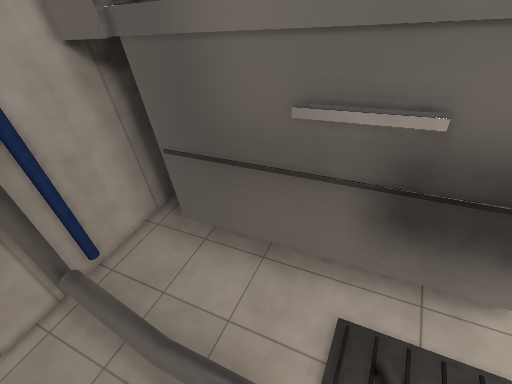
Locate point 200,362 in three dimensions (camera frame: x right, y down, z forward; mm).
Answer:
(-153, 469, 771)

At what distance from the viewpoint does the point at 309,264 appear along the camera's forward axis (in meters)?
1.149

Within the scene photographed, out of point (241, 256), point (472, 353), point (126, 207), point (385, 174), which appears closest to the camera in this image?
point (385, 174)

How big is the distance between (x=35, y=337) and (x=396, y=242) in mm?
1319

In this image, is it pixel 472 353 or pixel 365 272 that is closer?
pixel 472 353

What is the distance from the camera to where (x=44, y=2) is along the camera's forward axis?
885 mm

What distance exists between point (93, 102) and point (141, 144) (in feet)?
0.962

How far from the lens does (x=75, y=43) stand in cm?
100.5

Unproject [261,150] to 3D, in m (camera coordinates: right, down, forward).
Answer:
(0.018, -0.137, 0.924)

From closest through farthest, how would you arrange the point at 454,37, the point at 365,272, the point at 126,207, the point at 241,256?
the point at 454,37
the point at 365,272
the point at 241,256
the point at 126,207

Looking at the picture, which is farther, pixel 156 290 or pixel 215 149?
pixel 156 290

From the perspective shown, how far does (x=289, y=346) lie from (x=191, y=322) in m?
0.356

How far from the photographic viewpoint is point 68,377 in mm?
905

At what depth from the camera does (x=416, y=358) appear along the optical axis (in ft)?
2.722

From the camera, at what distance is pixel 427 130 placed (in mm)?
668

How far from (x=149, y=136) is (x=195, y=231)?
1.719 feet

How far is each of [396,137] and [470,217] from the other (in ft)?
0.994

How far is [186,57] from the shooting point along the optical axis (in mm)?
837

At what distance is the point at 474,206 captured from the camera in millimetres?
723

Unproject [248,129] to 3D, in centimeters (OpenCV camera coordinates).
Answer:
(-2.4, -20.0, 89.6)

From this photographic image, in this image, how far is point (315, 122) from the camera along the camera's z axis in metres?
0.781

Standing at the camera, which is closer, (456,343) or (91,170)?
(456,343)

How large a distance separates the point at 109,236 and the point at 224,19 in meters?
1.055
